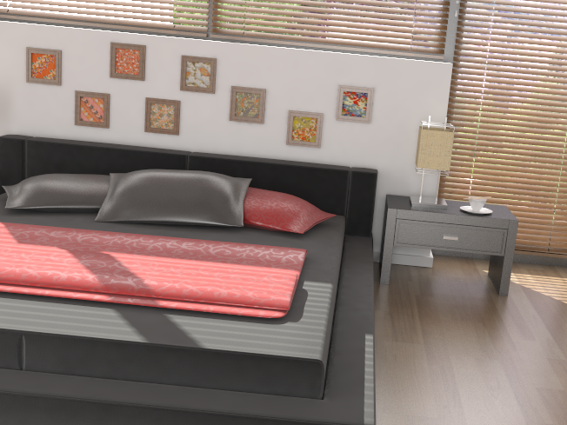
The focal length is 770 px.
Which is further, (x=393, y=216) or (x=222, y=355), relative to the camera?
(x=393, y=216)

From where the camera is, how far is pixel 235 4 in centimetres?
472

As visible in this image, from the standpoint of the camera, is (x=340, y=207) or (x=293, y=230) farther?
(x=340, y=207)

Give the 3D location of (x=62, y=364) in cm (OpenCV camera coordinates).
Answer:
(-67, 47, 241)

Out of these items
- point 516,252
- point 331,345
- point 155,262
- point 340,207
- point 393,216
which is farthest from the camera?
point 516,252

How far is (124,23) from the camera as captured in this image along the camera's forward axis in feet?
15.6

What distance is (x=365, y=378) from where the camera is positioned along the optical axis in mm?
2507

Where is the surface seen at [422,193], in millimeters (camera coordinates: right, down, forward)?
(816, -113, 4487)

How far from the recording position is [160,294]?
2.71 m

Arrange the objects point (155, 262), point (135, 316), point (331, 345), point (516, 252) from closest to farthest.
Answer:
point (135, 316), point (331, 345), point (155, 262), point (516, 252)

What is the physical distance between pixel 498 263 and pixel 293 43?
1.78 meters

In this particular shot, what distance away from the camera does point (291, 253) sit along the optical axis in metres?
3.33

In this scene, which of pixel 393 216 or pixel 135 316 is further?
pixel 393 216

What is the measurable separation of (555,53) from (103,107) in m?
2.71

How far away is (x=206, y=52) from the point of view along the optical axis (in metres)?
4.46

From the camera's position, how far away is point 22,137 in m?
4.52

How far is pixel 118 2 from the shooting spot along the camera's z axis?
4742 millimetres

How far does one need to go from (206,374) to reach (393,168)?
94.5 inches

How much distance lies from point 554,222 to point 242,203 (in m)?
2.07

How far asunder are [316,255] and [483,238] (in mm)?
1090

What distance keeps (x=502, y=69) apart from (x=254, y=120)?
4.98ft

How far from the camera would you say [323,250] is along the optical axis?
357 cm

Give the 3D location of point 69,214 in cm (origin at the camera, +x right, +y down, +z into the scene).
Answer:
(-105, 1, 391)
